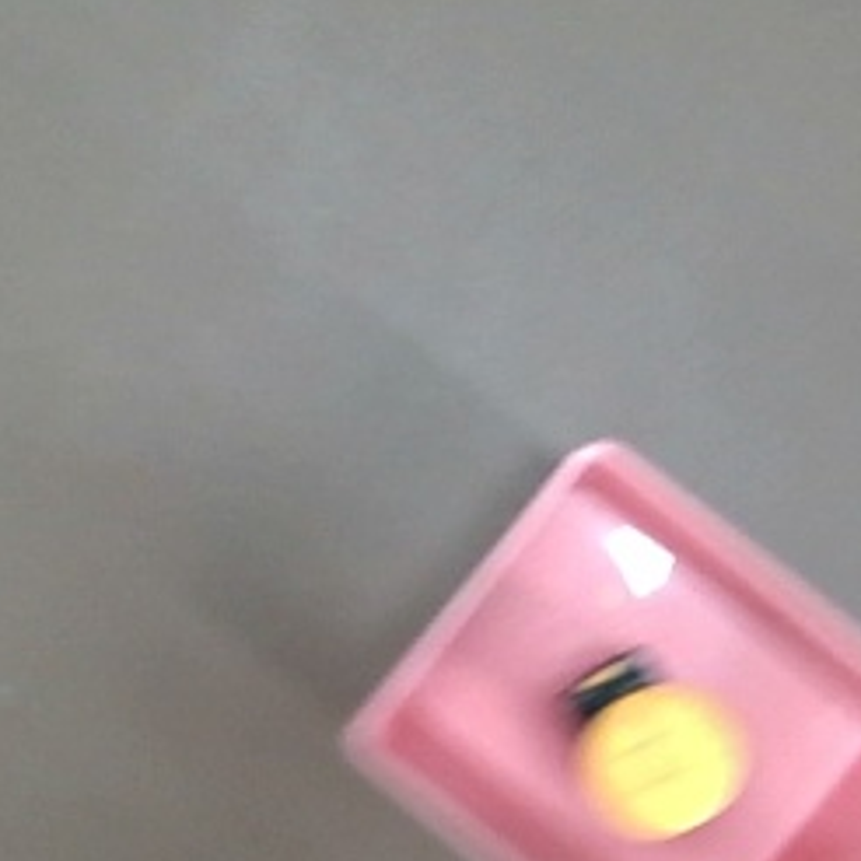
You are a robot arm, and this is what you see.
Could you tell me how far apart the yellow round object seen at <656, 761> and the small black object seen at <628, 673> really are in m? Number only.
0.073
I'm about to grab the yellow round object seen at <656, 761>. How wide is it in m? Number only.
0.043
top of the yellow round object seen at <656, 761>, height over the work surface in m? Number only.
0.080
